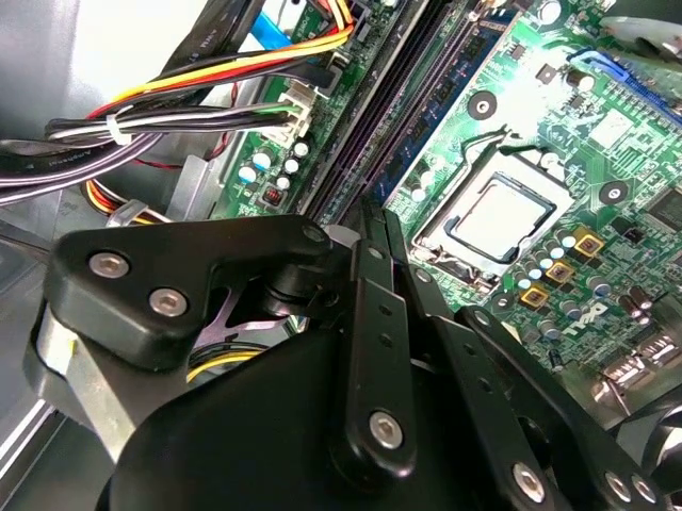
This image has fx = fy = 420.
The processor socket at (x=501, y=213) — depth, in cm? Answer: 19.3 cm
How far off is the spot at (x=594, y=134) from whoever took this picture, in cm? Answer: 17.6 cm
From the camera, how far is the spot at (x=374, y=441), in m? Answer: 0.062 m
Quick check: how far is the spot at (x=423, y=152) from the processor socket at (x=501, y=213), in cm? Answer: 4.7 cm
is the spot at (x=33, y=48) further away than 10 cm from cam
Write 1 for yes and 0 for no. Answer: 1
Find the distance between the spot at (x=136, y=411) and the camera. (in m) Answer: 0.067 m
